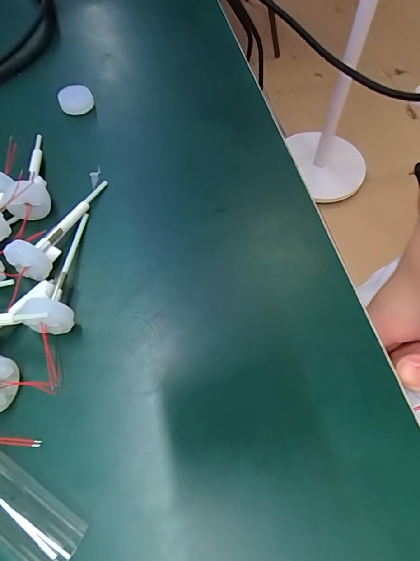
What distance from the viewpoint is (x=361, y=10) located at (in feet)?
2.54

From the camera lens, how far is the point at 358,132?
111.2 cm

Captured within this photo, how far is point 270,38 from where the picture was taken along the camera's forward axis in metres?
1.39

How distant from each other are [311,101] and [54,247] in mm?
1584

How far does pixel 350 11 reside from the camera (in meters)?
2.18

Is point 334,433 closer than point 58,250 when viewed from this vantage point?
No

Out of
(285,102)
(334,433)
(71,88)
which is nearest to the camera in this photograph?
(71,88)

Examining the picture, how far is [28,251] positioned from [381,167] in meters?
1.26

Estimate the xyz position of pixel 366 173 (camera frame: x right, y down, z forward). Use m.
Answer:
(0.518, -0.354, 1.188)

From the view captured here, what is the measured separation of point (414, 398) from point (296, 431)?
1.586ft

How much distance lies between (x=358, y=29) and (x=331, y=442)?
2.856ft

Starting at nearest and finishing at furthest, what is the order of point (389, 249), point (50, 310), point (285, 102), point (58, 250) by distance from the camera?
point (50, 310), point (58, 250), point (389, 249), point (285, 102)

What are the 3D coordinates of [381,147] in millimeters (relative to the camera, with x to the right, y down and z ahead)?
(552, -428, 1159)

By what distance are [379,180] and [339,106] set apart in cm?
28.5

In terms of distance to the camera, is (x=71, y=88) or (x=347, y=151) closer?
(x=71, y=88)

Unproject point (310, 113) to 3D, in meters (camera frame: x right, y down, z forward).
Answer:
(0.420, -0.699, 1.512)

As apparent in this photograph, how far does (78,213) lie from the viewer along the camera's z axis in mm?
185

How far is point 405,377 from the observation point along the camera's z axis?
0.501 ft

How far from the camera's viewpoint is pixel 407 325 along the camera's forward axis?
0.570ft

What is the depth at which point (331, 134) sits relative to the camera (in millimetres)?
1080

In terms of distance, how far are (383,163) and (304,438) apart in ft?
3.19

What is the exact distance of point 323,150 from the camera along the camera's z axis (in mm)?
1117

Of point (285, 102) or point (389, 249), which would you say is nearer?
point (389, 249)
